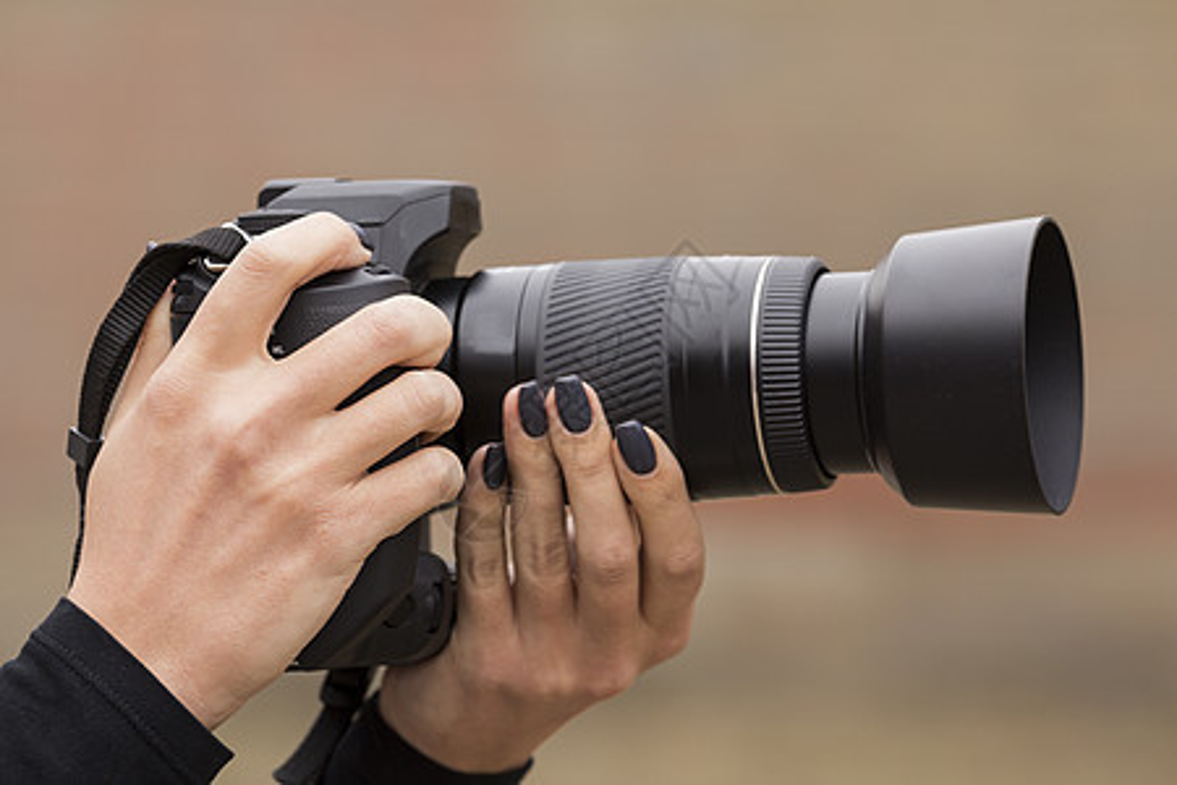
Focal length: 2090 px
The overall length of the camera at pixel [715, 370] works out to 10.9 inches.
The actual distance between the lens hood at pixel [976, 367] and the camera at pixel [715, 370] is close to 3.4 inches.
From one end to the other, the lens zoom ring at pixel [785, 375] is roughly 2.8 inches.
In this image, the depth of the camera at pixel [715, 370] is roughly 25.4 inches.
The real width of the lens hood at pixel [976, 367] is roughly 3.2 inches.
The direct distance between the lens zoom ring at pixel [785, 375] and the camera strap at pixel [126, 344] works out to 7.8 inches.
